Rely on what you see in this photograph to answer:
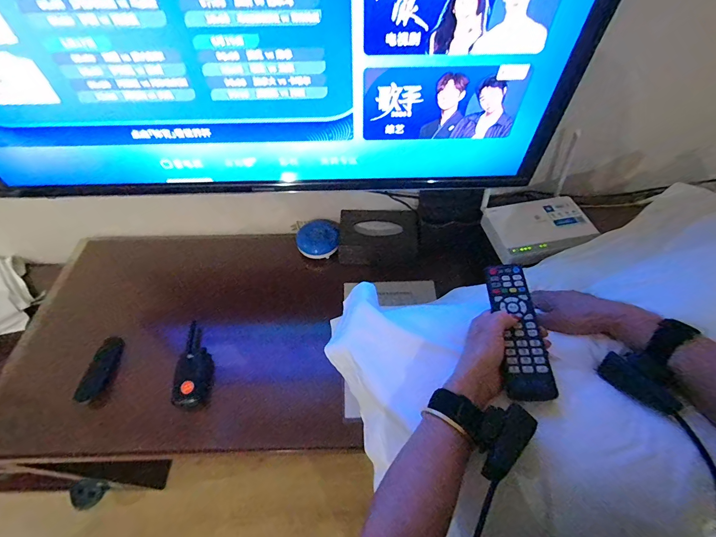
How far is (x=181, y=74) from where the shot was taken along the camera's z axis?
1.530 ft

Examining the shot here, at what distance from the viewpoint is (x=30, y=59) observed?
446 mm

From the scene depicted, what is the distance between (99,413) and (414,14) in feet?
2.810

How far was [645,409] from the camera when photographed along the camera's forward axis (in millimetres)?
356

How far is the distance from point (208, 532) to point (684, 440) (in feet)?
4.109

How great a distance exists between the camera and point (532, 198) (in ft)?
2.638

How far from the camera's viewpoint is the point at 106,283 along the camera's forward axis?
2.685 feet

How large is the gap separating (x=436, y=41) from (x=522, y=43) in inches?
4.43

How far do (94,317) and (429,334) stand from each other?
2.599 feet

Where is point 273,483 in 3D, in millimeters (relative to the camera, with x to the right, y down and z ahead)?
(-277, 701, 1121)

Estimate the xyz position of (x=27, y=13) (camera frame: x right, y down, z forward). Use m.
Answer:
(-0.393, -0.303, 0.408)

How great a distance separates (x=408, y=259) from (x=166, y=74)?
57.3 centimetres

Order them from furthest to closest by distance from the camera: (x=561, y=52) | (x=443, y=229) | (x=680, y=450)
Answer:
(x=443, y=229)
(x=561, y=52)
(x=680, y=450)

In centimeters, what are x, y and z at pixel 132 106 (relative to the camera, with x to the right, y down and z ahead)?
(-32.7, -23.4, 49.8)

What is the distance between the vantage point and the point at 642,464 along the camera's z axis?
323mm

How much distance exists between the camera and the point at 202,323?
876 millimetres

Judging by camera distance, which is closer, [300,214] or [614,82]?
[614,82]

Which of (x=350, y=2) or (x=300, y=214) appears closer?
(x=350, y=2)

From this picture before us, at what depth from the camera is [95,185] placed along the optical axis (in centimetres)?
60.7

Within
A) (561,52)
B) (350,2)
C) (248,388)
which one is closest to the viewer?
(350,2)

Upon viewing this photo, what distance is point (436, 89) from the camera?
19.22 inches

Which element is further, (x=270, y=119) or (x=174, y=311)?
(x=174, y=311)

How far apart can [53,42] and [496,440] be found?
69.2 centimetres
